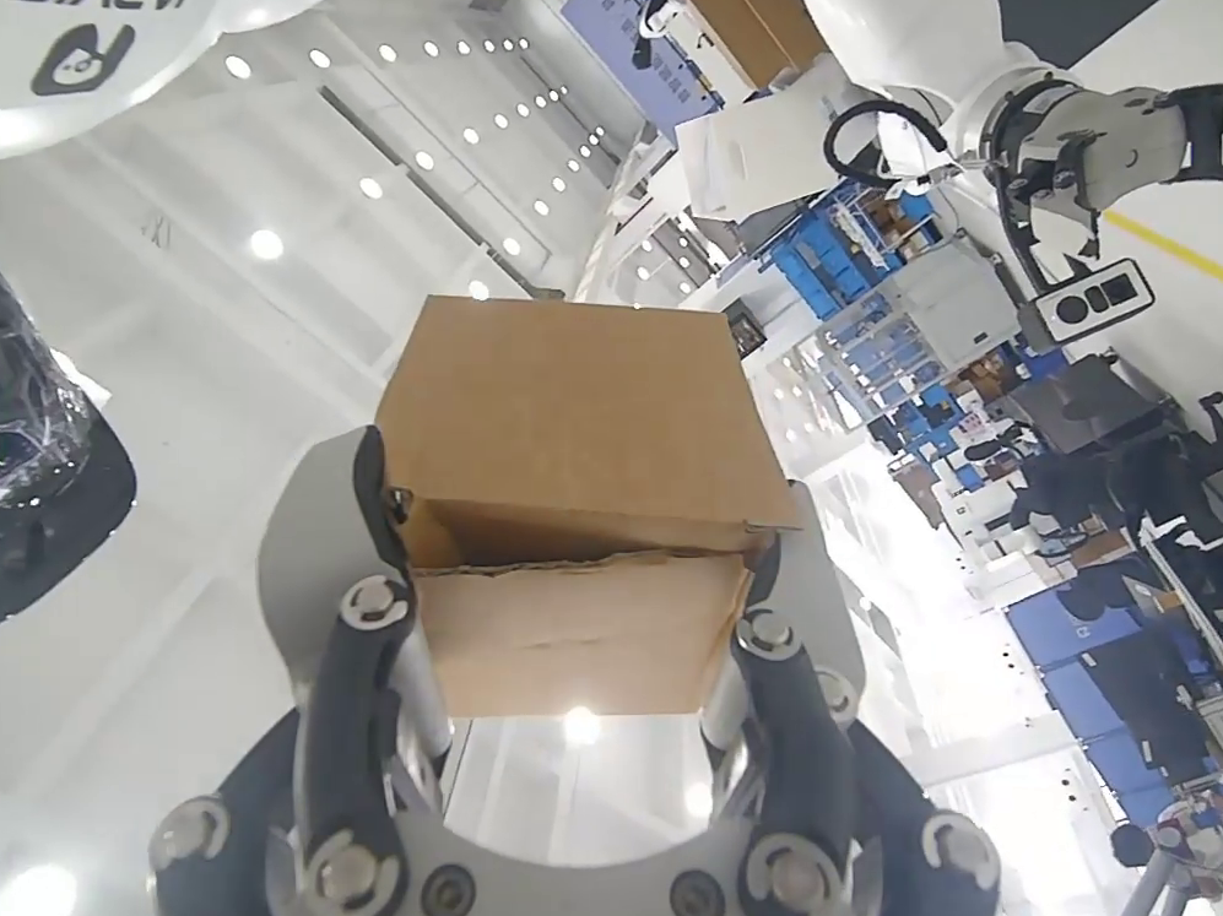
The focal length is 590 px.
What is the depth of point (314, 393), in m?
7.025
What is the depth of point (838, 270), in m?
7.096
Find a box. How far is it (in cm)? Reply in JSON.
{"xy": [586, 467], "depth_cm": 11.4}
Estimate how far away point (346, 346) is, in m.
7.332
